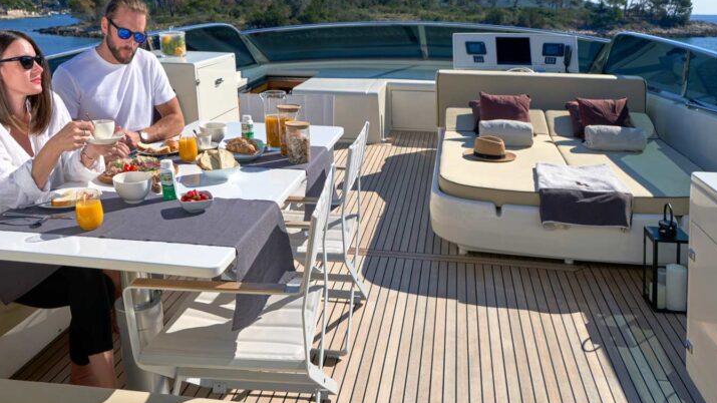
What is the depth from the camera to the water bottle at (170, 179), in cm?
191.1
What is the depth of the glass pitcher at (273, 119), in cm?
250.2
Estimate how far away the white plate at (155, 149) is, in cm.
249.2
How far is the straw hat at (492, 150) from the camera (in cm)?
360.2
